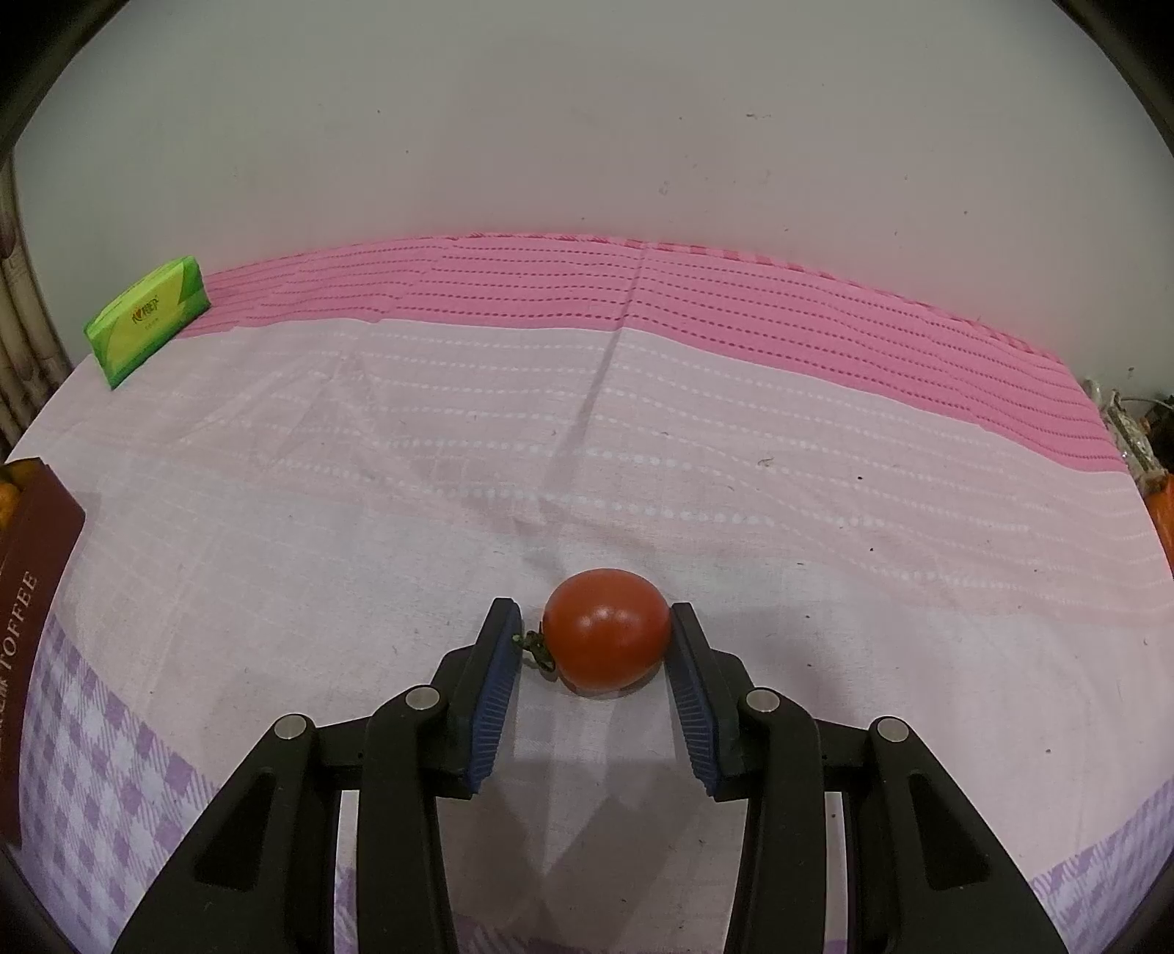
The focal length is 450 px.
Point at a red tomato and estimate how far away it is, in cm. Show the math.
Pixel: (605, 621)
Opposite edges: (552, 656), (663, 597)
Apparent size = √((663 − 552)² + (656 − 597)²) = 126 px
Real size ≈ 2.9 cm
Depth = focal length × real size / apparent size = 450 × 2.9 / 126 = 10.4 cm
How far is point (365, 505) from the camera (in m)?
0.151
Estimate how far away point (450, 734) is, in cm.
6.9
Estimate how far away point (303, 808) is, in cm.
4.6
